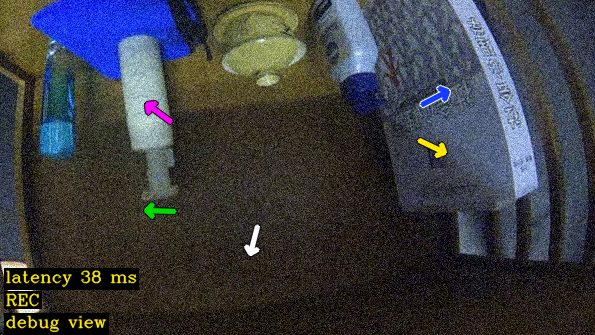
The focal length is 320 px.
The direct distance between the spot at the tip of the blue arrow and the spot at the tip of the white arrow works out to 27.2 centimetres.
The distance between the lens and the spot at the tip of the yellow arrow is 25.4 centimetres.
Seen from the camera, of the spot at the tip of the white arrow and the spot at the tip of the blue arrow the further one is the spot at the tip of the white arrow.
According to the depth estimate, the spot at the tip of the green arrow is 33.4 centimetres from the camera.
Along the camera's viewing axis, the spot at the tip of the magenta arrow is 26.1 centimetres out.
